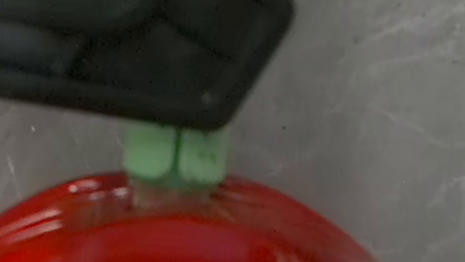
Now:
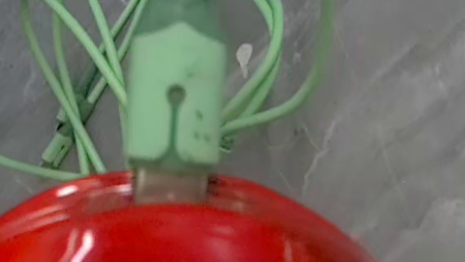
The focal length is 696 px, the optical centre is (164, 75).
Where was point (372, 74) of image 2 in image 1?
out of view
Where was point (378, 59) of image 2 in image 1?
out of view
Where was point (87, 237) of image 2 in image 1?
moved
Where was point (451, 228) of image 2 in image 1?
out of view
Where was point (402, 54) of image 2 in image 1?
out of view
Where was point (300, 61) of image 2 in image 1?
out of view
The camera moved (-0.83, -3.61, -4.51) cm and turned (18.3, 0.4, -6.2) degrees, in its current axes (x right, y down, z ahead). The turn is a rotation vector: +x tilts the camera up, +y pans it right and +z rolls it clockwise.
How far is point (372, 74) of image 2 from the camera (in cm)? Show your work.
Same point in image 1: out of view, so can't triangulate
Depth ~ 25.3 cm
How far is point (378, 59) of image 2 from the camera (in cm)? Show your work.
Same point in image 1: out of view, so can't triangulate
Depth ~ 25.3 cm
